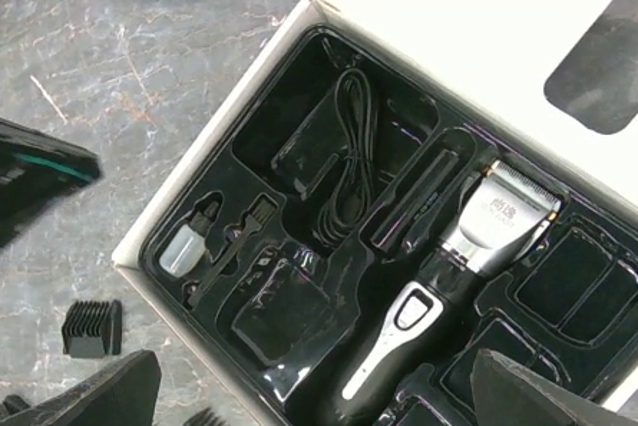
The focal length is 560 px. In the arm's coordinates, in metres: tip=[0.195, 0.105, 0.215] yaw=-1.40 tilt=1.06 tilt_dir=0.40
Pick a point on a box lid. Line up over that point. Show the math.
Box lid: at (488, 15)
Going straight down, the gripper lands at: (429, 367)
Gap right in the picture: about 0.042 m
Gap up in the picture: about 0.183 m
Picture right, in the arm's axes = (cos(yaw), sin(yaw)) = (cos(-1.40), sin(-1.40)) = (0.170, -0.985)
Picture up, in the arm's axes = (-sin(yaw), cos(yaw)) = (0.985, 0.170)
Move = gap right * picture right + gap up * picture up = 0.042 * (0.170, -0.985) + 0.183 * (0.985, 0.170) = (0.187, -0.010) m
Target = tip + move = (0.195, 0.105) + (0.187, -0.010) = (0.382, 0.095) m
Distance to move = sqrt(0.187^2 + (-0.010)^2) = 0.187 m
Lined up already (within 0.02 m)? 0.187 >= 0.02, so no
